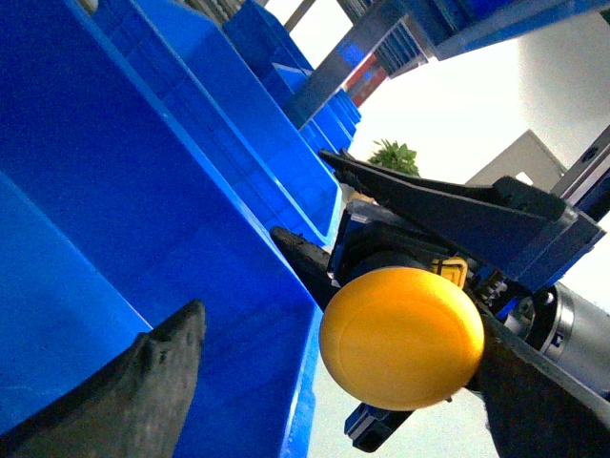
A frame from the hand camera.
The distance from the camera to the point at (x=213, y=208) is 323 mm.
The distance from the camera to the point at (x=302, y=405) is 267 mm.
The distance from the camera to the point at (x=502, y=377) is 88 mm.
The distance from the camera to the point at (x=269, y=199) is 520 mm.
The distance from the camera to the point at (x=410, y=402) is 102 mm.
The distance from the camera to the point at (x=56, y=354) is 301 mm.
